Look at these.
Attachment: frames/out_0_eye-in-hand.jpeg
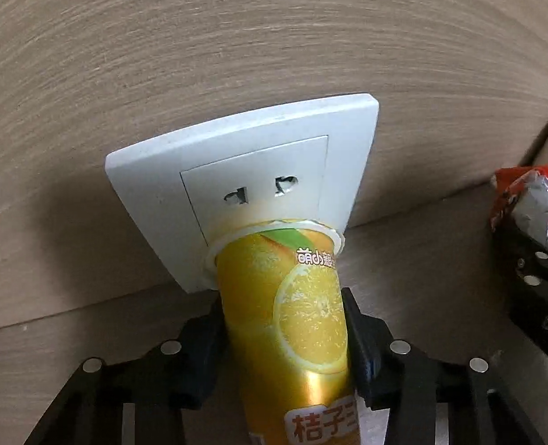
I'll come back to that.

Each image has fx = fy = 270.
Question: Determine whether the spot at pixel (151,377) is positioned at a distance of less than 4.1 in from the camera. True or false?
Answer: True

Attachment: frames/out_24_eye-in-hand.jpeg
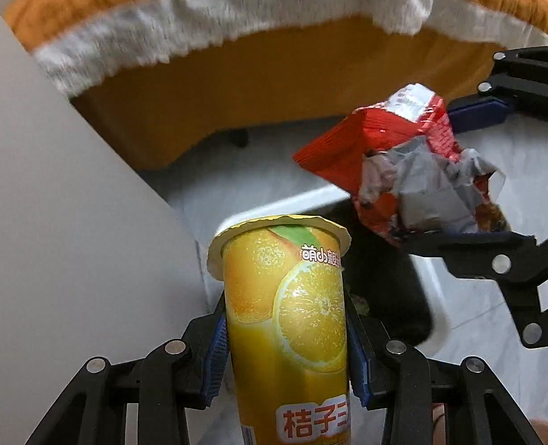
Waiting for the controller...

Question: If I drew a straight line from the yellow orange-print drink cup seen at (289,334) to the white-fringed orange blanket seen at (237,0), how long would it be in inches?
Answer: 14.1 in

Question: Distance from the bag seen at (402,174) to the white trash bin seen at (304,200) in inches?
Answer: 7.6 in

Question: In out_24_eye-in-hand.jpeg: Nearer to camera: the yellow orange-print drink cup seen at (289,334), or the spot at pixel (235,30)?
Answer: The yellow orange-print drink cup seen at (289,334)

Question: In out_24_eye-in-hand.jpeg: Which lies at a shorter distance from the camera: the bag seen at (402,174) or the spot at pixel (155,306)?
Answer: The bag seen at (402,174)

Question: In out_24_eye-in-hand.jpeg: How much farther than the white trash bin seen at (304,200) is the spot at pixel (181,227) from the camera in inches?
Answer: 6.4 in

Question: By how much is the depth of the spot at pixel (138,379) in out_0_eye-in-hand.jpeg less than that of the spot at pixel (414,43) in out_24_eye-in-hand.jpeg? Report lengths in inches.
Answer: 11.2 in

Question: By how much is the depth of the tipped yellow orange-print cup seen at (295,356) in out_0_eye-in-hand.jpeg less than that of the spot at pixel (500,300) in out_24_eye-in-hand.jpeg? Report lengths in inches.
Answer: 16.6 in

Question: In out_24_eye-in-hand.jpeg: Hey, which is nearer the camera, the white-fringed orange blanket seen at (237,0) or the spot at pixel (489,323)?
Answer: The white-fringed orange blanket seen at (237,0)

